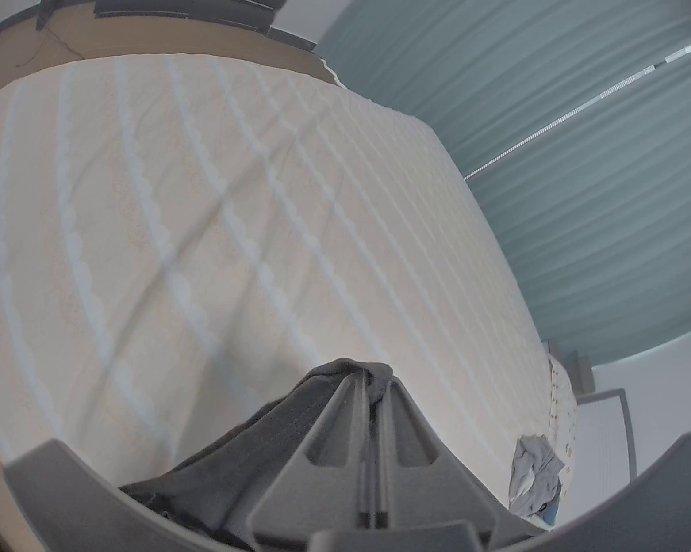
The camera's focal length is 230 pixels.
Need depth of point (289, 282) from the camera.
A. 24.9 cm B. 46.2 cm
A
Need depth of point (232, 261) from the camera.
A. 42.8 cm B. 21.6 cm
B
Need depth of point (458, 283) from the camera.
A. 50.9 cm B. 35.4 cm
A
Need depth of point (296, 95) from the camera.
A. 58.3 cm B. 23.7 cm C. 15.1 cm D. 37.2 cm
D
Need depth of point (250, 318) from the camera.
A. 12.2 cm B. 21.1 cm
B
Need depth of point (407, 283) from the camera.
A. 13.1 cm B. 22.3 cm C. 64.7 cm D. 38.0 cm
D
